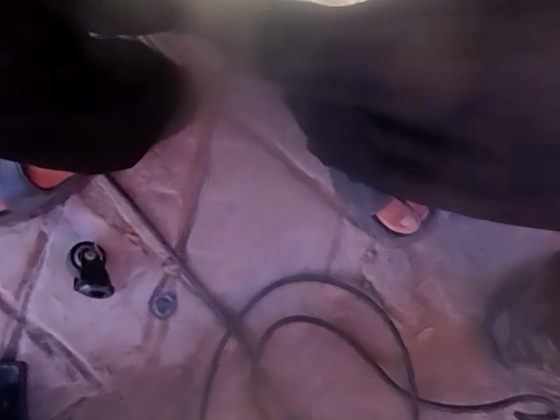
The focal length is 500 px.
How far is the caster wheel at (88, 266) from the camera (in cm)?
54.3
